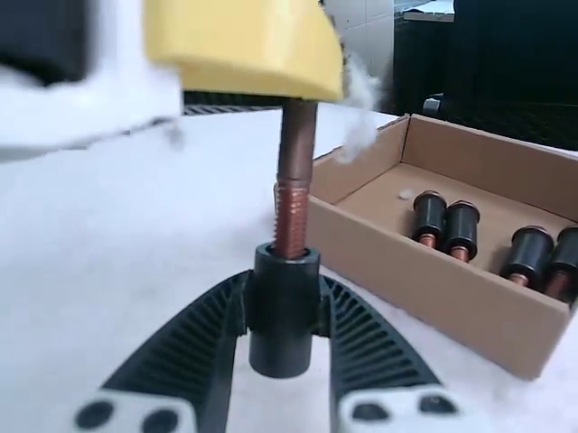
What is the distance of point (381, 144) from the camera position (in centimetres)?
32.8

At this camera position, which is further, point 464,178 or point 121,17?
point 464,178

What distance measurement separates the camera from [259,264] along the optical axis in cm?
11.8

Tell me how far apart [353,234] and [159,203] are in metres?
0.178

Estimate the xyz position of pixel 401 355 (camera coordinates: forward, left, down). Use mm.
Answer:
(90, -23, 31)

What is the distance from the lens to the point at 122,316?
22.3 centimetres

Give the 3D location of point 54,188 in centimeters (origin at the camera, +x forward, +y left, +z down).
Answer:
(35.1, 20.9, -2.4)

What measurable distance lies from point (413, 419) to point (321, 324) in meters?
0.047

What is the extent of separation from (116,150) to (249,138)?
0.136m

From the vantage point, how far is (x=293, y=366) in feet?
0.399

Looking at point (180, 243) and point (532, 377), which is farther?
point (180, 243)

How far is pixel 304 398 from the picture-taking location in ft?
0.578

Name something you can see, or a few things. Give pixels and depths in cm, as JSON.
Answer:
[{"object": "smooth black cylindrical sleeve", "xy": [283, 316], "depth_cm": 11.6}]

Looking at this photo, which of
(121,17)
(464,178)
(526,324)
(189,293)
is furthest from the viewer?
(464,178)

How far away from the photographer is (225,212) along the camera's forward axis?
0.311m

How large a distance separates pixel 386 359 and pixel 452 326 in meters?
0.126

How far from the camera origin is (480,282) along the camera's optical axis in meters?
0.178

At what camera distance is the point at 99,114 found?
6.3 centimetres
